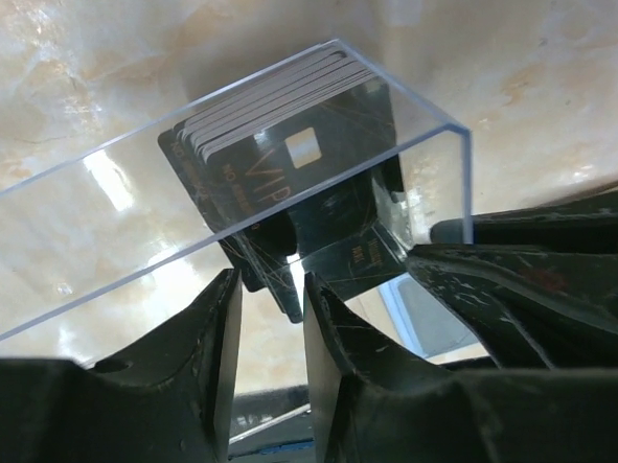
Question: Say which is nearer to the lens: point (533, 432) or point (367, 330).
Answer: Point (533, 432).

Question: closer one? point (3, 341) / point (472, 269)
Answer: Point (472, 269).

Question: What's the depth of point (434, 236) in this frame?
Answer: 146 mm.

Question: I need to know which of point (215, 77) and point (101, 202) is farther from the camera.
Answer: Point (101, 202).

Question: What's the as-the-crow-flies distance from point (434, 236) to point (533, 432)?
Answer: 117 mm.

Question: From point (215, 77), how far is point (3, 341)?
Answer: 198 mm.

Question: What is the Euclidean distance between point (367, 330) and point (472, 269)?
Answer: 37 mm.

